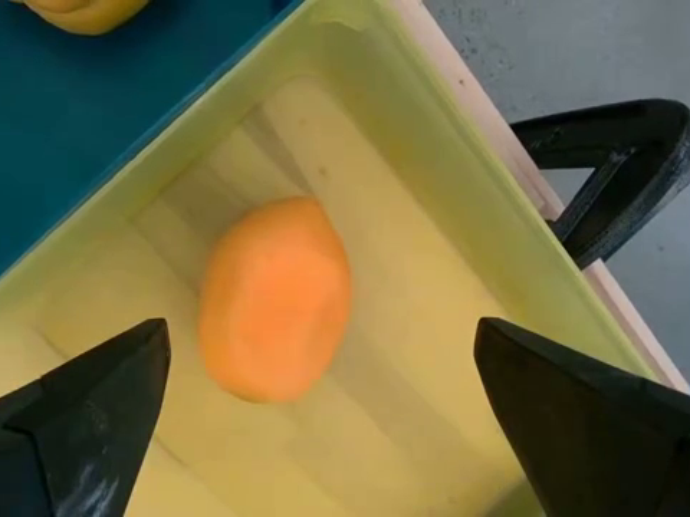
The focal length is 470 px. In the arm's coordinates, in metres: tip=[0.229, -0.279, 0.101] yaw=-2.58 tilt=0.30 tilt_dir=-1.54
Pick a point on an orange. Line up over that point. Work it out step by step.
Orange: at (275, 299)
Where the gripper would land: (295, 307)
Error right in the image ≈ -0.006 m
Error up in the image ≈ 0.003 m
Image right, in the arm's axes = (cos(yaw), sin(yaw)) = (cos(-2.58), sin(-2.58)) = (-0.846, -0.533)
Image up, in the arm's axes = (-sin(yaw), cos(yaw)) = (0.533, -0.846)
Move = error right × image right + error up × image up = -0.006 × (-0.846, -0.533) + 0.003 × (0.533, -0.846) = (0.007, 0.001) m
Goal = tip + move = (0.229, -0.279) + (0.007, 0.001) = (0.236, -0.278) m
Length of the move = √(0.007² + 0.001²) = 0.007 m
Lined up to begin with (within 0.02 m)? 0.007 < 0.02, so yes
